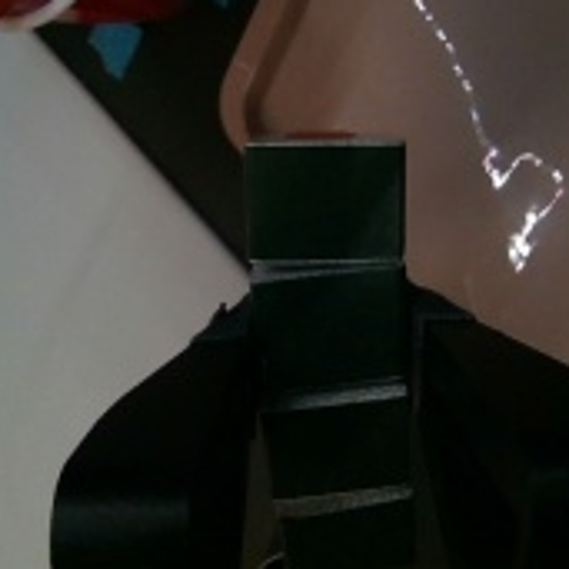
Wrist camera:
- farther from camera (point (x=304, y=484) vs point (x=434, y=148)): point (x=434, y=148)
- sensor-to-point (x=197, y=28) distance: 10.6 inches
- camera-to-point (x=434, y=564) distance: 10.6 inches
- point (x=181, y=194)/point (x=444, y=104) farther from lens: point (x=181, y=194)
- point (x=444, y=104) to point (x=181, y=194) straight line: 5.6 inches
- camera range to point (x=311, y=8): 9.9 inches
